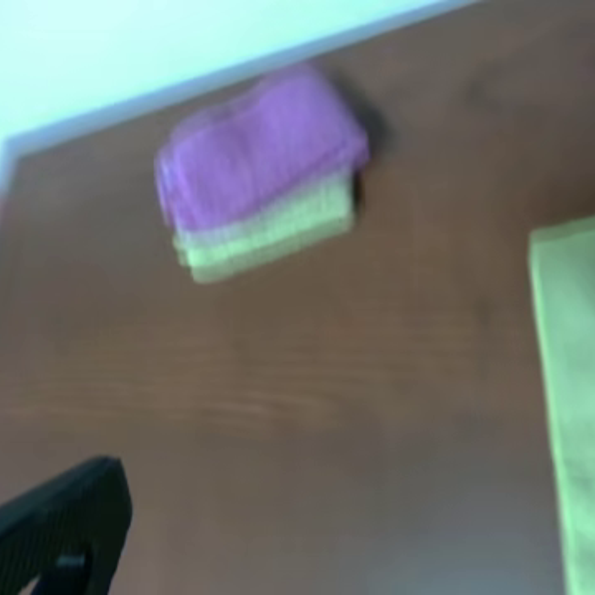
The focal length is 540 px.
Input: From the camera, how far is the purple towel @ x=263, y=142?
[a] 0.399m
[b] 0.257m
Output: [a] 0.399m
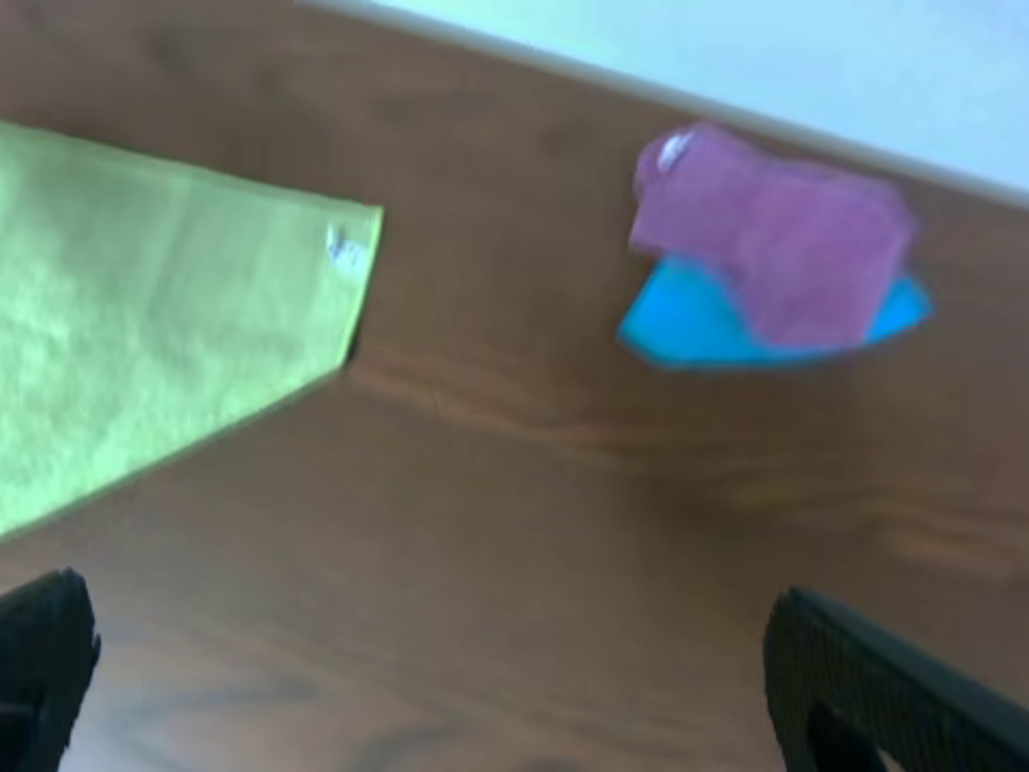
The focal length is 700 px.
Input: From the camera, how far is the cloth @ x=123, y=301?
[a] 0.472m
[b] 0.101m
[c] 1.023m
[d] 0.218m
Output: [a] 0.472m
